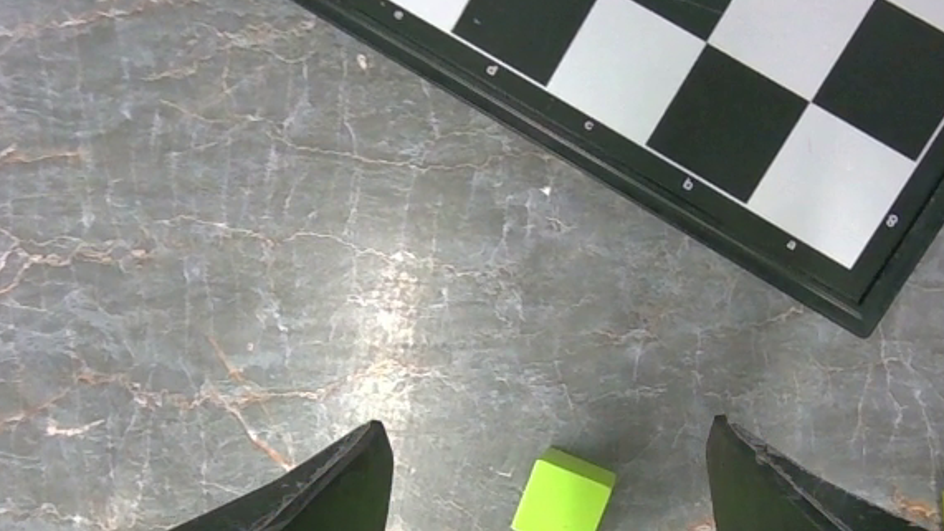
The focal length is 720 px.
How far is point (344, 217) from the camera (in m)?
0.251
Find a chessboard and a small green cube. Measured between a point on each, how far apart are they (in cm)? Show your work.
Chessboard: at (784, 95), depth ≈ 21.0 cm
Small green cube: at (561, 508), depth ≈ 22.0 cm
Difference across the image ≈ 14.0 cm
Depth difference = 22.0 − 21.0 = 1.0 cm
Total distance = √(difference across the image² + depth difference²) = √(14.0² + 1.0²) = 14.0 cm
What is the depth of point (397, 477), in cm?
25.2
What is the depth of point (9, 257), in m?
0.269
